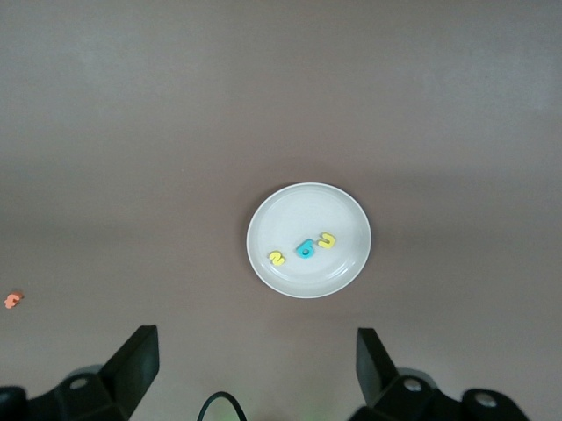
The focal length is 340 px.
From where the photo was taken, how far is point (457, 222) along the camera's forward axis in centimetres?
55.9

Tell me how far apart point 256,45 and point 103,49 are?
215 millimetres

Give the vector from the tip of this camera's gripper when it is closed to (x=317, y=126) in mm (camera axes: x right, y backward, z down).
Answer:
(62, -345, -187)

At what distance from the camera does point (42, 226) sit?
1.795ft

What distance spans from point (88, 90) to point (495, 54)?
0.59m

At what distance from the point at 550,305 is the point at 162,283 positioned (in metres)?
0.69

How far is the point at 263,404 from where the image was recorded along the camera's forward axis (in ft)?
2.18

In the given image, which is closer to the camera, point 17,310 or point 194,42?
point 194,42

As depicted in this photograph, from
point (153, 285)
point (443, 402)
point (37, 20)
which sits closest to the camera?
point (443, 402)

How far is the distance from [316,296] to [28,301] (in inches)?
19.69

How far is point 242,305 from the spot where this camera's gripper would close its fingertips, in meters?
0.45

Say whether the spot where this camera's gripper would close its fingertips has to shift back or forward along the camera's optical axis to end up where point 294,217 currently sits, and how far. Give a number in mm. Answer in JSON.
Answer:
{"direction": "forward", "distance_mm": 382}

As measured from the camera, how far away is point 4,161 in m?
0.52

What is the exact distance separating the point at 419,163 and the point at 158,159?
15.88 inches

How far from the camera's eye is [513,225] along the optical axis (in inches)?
22.15

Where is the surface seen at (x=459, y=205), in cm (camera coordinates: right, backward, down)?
(28.8, -55.1, -1.0)

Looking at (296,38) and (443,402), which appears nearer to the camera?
(443,402)

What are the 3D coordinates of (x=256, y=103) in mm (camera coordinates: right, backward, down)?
(-38, -497, -158)

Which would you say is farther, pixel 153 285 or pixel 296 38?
pixel 153 285

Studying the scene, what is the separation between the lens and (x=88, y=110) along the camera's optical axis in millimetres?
494

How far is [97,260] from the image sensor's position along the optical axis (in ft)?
1.86

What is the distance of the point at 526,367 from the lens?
0.65 meters

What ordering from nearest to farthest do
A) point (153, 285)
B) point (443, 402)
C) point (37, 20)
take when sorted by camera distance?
point (443, 402), point (37, 20), point (153, 285)

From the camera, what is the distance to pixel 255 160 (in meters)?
0.52

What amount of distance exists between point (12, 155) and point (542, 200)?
2.754 feet

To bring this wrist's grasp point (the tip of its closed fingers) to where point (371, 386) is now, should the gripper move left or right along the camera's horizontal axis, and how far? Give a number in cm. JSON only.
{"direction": "right", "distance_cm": 4.3}

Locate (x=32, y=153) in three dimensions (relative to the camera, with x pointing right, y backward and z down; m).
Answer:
(-0.382, -0.512, -0.088)
